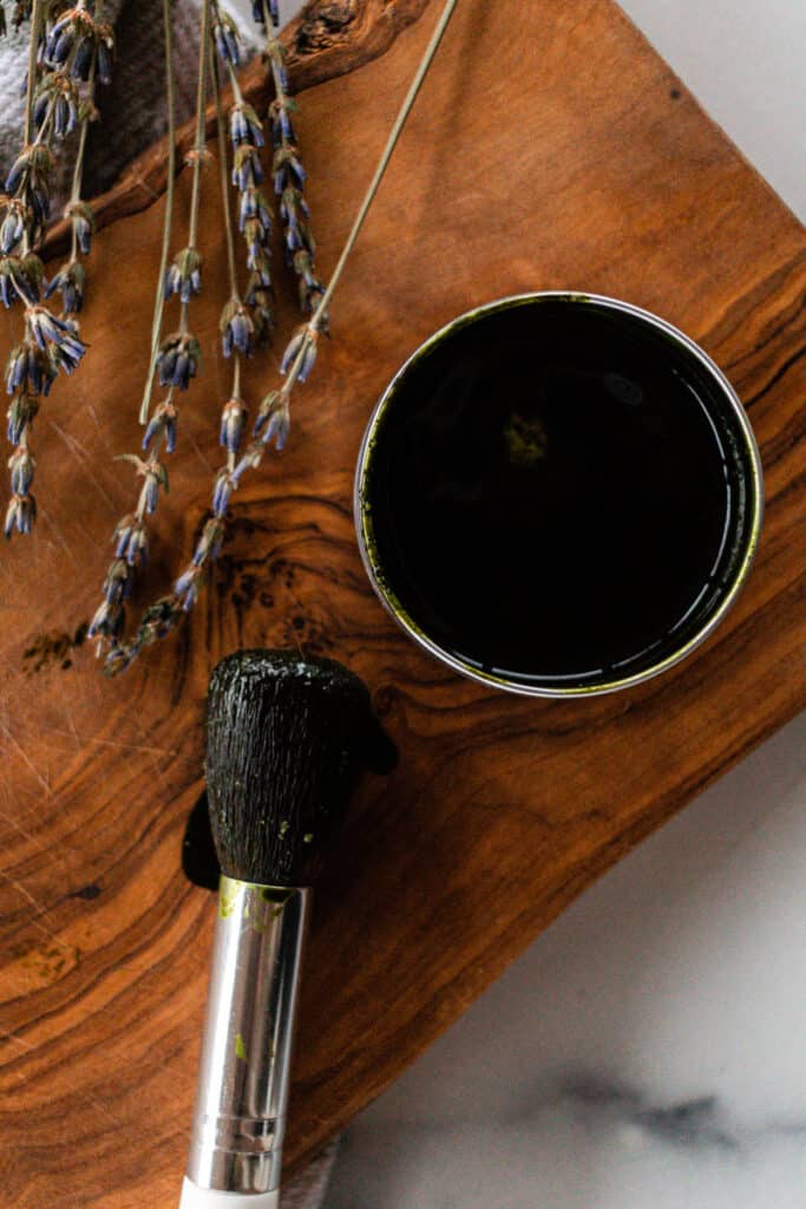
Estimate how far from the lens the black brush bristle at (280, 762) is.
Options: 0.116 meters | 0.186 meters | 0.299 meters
0.299 meters
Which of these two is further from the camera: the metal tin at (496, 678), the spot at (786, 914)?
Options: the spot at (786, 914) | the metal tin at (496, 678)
the spot at (786, 914)
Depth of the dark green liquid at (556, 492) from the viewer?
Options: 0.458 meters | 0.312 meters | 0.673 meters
0.312 meters
